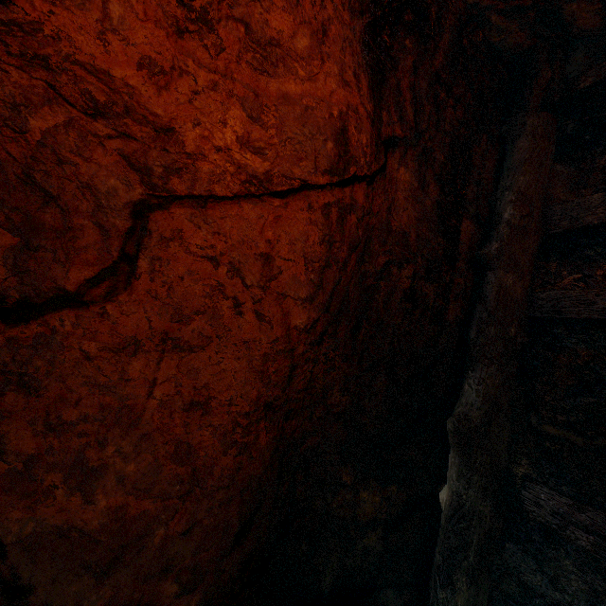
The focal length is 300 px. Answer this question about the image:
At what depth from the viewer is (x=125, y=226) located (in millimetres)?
1276

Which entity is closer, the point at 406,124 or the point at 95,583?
the point at 95,583

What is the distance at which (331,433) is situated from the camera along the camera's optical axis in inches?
81.2

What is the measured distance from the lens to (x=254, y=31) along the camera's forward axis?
142 cm

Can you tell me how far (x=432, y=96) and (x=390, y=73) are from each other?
1.62ft

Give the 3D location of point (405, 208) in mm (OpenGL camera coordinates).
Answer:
(795, 729, -2344)

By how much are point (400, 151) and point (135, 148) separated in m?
1.82

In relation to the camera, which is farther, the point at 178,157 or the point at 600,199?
the point at 600,199

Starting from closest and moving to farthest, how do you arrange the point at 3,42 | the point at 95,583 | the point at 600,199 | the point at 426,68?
the point at 95,583, the point at 3,42, the point at 600,199, the point at 426,68

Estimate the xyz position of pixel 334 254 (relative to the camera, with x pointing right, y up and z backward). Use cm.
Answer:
(18, 27, -171)

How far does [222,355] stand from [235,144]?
3.27ft

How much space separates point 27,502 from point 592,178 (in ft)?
13.8

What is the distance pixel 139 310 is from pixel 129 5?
1247 millimetres

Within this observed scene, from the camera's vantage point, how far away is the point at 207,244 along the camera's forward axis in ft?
4.51

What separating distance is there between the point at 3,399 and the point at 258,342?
0.96m

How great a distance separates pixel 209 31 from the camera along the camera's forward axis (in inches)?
52.7

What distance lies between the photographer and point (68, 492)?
3.54 feet

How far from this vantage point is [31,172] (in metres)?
1.18

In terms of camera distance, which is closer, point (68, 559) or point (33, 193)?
point (68, 559)

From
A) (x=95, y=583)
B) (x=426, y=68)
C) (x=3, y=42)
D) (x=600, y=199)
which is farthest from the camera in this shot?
(x=426, y=68)

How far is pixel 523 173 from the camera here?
2461 mm

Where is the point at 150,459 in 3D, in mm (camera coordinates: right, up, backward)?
(-606, -621, -1200)

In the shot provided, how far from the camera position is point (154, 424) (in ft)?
4.08
